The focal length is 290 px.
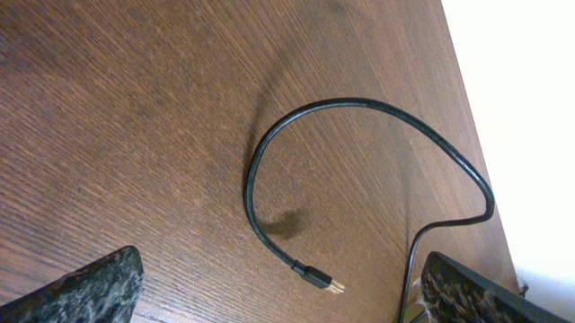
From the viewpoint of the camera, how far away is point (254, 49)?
7.44 inches

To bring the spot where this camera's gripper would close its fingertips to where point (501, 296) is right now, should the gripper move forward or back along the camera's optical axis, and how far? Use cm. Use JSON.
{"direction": "back", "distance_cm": 3.0}

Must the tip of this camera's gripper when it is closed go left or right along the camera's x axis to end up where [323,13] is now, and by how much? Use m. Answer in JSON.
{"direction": "right", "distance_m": 0.028}

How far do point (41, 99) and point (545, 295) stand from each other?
3.587ft

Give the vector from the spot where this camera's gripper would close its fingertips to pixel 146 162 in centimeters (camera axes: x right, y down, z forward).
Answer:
(-7.5, -3.3, 6.1)

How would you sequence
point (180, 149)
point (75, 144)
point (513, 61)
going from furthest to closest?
point (513, 61) → point (180, 149) → point (75, 144)

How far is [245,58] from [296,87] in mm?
46

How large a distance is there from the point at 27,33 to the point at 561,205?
26.48 inches

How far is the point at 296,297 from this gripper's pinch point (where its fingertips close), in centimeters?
16.9

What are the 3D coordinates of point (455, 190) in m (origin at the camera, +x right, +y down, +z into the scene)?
(0.246, 0.042, 0.427)

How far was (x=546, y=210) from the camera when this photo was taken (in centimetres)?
50.2

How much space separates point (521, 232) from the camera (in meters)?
0.599

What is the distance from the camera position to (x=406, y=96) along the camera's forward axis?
310mm

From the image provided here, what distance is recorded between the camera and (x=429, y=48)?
329 millimetres

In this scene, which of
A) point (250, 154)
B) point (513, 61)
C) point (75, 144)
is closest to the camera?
point (75, 144)

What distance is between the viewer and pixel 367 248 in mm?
300

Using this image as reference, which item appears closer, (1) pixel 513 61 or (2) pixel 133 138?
(2) pixel 133 138

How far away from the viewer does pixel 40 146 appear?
0.420 feet

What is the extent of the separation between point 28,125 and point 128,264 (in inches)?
3.50

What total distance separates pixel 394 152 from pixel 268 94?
172mm

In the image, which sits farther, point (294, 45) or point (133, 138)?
point (294, 45)

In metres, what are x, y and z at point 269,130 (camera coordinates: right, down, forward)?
(-0.013, -0.022, 0.200)

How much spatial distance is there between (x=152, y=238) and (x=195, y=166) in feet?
0.153

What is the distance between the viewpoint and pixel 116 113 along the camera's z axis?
0.145 m

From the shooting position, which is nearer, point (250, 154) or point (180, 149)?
point (180, 149)

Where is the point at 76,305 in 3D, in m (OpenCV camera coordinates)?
(-0.047, 0.032, 0.065)

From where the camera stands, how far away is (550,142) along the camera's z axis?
0.390 metres
